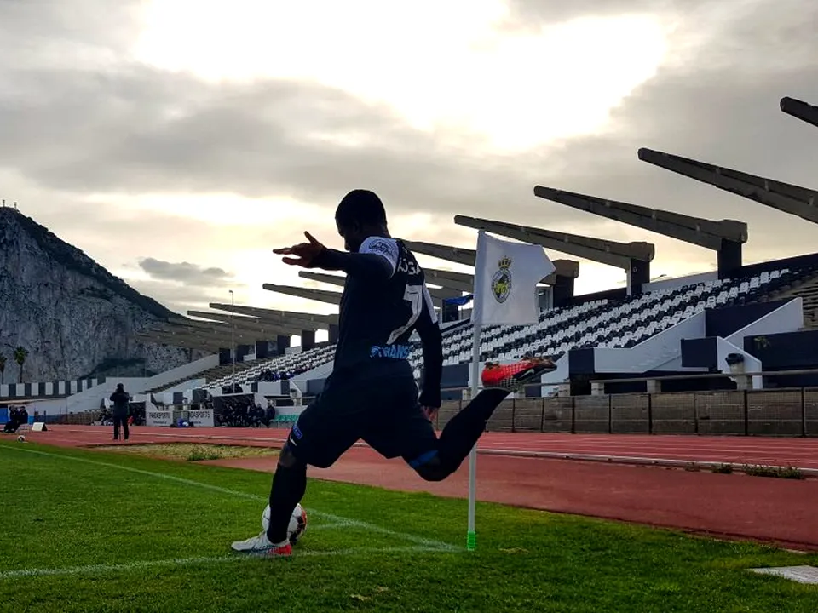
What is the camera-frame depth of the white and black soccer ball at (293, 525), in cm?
586.3
